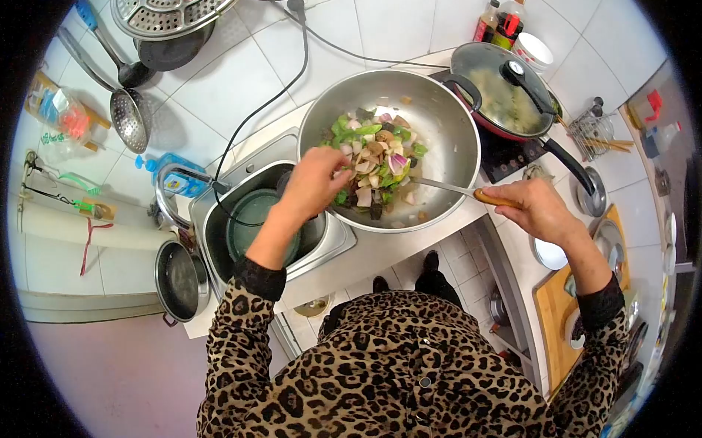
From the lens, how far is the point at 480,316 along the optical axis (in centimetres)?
117.4

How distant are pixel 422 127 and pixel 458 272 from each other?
1.066 m

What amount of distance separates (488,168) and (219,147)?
2.718ft

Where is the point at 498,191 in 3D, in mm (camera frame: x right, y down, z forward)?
(214, -39, 279)

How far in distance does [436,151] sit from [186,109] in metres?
0.671

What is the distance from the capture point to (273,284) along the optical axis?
0.300 metres

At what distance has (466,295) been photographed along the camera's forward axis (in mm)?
1204

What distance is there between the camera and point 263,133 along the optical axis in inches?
26.09

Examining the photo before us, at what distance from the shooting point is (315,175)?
31.1 cm

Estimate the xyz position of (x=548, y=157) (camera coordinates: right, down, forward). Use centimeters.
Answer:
(64.0, -19.1, 50.7)

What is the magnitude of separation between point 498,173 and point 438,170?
0.591ft

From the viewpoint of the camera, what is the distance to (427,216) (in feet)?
1.475

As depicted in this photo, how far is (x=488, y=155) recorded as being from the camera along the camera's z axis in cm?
49.7

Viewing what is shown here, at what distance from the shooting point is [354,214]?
472 mm

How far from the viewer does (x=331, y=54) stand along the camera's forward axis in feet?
1.675

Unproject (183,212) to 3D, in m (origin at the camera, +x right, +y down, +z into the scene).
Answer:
(-0.633, -0.018, 0.690)
